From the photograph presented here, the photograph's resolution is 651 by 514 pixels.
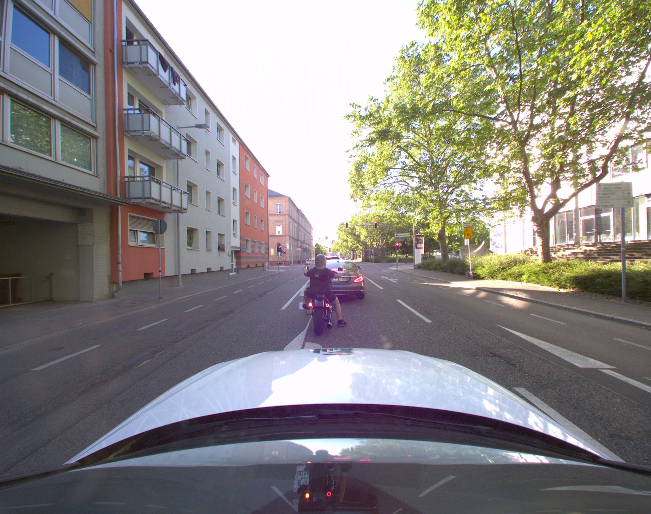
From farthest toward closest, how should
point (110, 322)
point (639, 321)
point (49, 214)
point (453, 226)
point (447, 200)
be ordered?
point (453, 226) → point (447, 200) → point (49, 214) → point (110, 322) → point (639, 321)

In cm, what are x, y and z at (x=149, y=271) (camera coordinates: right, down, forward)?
(-834, 71, 1128)

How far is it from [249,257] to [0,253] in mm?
15984

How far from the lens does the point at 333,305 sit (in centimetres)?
546

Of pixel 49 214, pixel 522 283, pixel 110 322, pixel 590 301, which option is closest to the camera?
pixel 110 322

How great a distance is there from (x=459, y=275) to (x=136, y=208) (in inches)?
732

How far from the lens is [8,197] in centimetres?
696

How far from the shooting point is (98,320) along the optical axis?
22.0 ft

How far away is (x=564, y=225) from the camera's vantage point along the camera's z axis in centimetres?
2628

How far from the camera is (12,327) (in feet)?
19.2

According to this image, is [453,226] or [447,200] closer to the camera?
[447,200]

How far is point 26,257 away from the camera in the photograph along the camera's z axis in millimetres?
9074

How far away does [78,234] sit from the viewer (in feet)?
29.6

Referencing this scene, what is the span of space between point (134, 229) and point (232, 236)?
988 cm

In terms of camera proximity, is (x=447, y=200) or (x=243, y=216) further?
(x=243, y=216)

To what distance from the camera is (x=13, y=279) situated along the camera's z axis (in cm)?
801

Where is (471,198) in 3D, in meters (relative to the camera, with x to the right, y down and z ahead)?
(11.97, -4.81, 20.64)

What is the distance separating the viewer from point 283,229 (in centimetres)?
4869

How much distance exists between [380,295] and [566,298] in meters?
6.01

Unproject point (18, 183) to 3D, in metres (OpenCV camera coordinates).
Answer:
(-8.11, -1.86, 6.33)

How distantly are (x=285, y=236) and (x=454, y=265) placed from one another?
36111mm

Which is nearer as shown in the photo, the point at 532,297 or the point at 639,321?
the point at 639,321

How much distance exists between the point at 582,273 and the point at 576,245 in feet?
40.2
